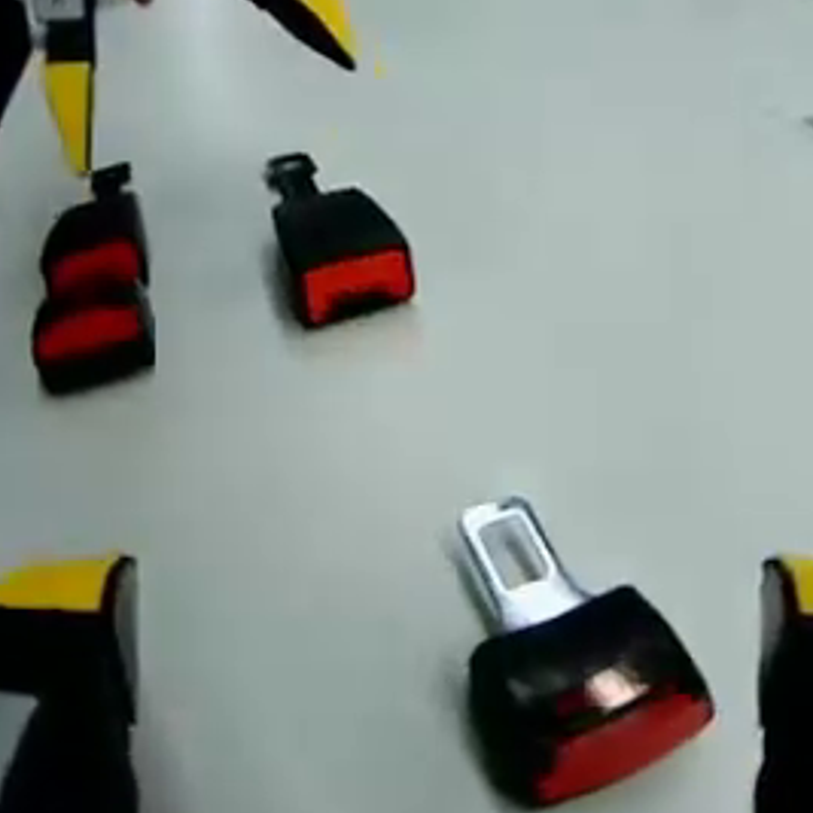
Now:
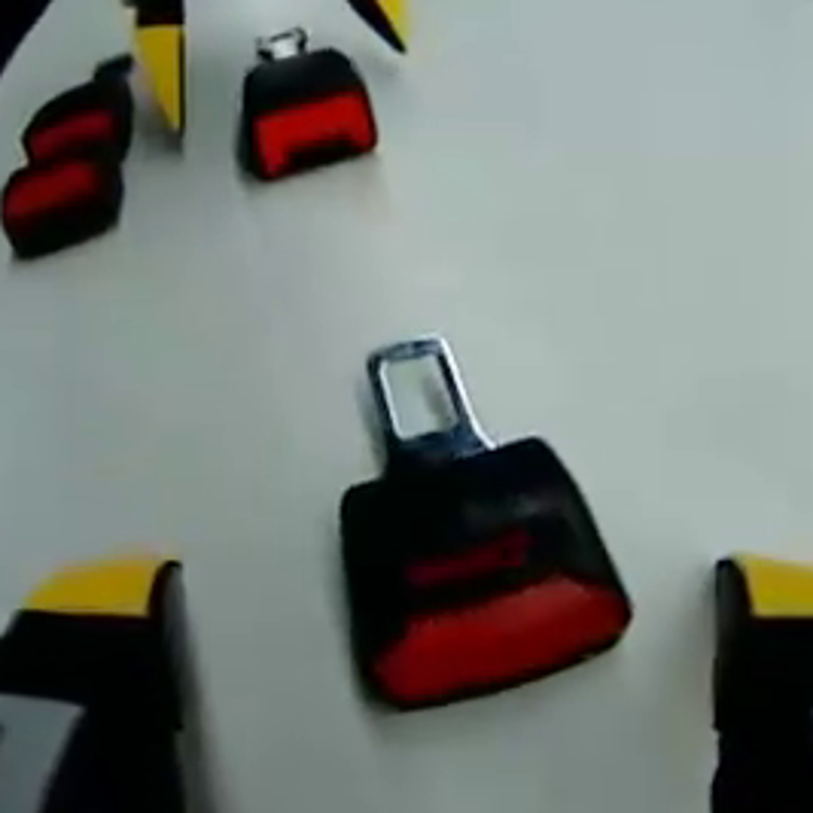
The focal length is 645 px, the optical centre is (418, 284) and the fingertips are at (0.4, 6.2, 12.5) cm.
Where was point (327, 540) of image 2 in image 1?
[452, 687]
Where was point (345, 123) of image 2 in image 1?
[387, 277]
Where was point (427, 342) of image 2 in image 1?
[513, 502]
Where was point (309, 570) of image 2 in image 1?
[431, 708]
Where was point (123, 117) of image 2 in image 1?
[139, 244]
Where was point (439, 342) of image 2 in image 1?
[524, 501]
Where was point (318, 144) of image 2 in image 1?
[360, 295]
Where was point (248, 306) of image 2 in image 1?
[316, 459]
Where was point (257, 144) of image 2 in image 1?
[304, 294]
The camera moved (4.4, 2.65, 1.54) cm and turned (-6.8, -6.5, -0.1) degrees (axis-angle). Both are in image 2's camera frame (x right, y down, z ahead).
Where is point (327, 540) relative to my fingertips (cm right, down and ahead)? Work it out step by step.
Same point in image 1: (452, 687)
Lens distortion: large, but it has little effect on this depth
Without the rotation = (452, 687) rotated by (6.8, 6.5, 0.1) degrees = (521, 592)
Parallax in x = 521 - 327 = 194 px
Pixels from centre = 521 - 418 = 103 px
Depth = (focal length × move right - pixels from centre × move ahead) / parallax = (645 × 4.4 - 103 × 1.54) / 194 = (2838 - 158.62) / 194 = 2679.38 / 194 = 13.8 cm
Right of the camera ≈ -2.1 cm
Down from the camera ≈ 5.8 cm
From the fingertips = (right, down, depth) - fingertips = (-2.1, 5.8, 13.8) - (0.4, 6.2, 12.5) = (-2.5, -0.4, 1.3) cm
Between the fingers? maybe
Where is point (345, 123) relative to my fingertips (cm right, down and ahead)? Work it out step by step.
Same point in image 1: (387, 277)
Lens distortion: small
Without the rotation = (387, 277) rotated by (6.8, 6.5, 0.1) degrees = (460, 200)
Parallax in x = 460 - 345 = 115 px
Pixels from centre = 460 - 418 = 42 px
Depth = (focal length × move right - pixels from centre × move ahead) / parallax = (645 × 4.4 - 42 × 1.54) / 115 = (2838 - 64.68) / 115 = 2773.32 / 115 = 24.1 cm
Right of the camera ≈ -2.8 cm
Down from the camera ≈ -6.2 cm
From the fingertips = (right, down, depth) - fingertips = (-2.8, -6.2, 24.1) - (0.4, 6.2, 12.5) = (-3.2, -12.4, 11.6) cm
Between the fingers? no
